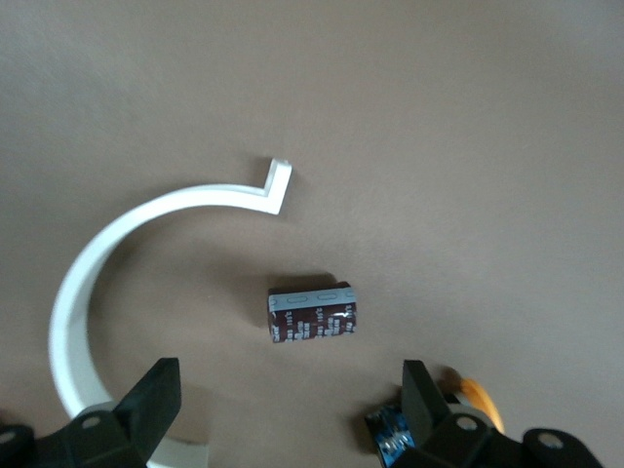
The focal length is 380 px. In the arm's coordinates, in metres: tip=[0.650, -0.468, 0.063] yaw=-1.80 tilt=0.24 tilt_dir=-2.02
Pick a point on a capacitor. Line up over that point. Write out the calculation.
Capacitor: at (312, 314)
Going straight down, the gripper lands at: (278, 345)
Offset right in the picture ~ 0.018 m
Offset up in the picture ~ 0.018 m
Picture right, in the arm's axes = (cos(yaw), sin(yaw)) = (cos(-1.80), sin(-1.80)) = (-0.227, -0.974)
Picture up, in the arm's axes = (-sin(yaw), cos(yaw)) = (0.974, -0.227)
Move = offset right * picture right + offset up * picture up = 0.018 * (-0.227, -0.974) + 0.018 * (0.974, -0.227) = (0.013, -0.022) m
Goal = tip + move = (0.650, -0.468) + (0.013, -0.022) = (0.663, -0.490) m
Distance to move = sqrt(0.013**2 + (-0.022)**2) = 0.026 m
Lined up already (within 0.02 m)? 0.026 >= 0.02, so no
